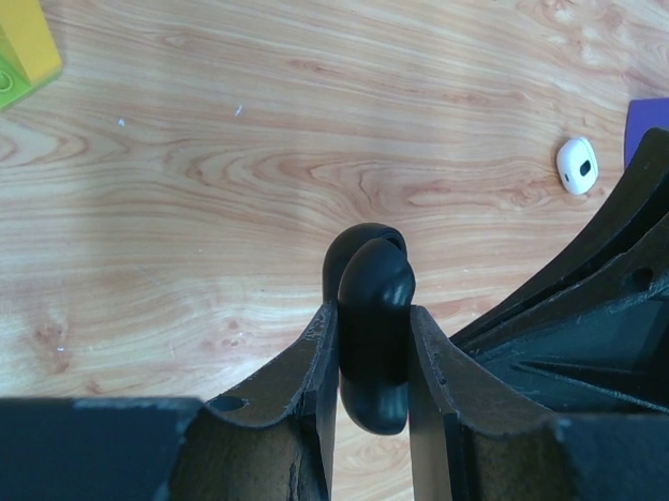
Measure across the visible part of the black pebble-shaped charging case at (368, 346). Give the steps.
Actual size ~ 6.6 cm
Edges: (368, 223), (368, 430)
Size in the image = 430 - 223 = 207 px
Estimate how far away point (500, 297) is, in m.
0.43
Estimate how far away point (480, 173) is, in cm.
40.3
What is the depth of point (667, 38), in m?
0.59
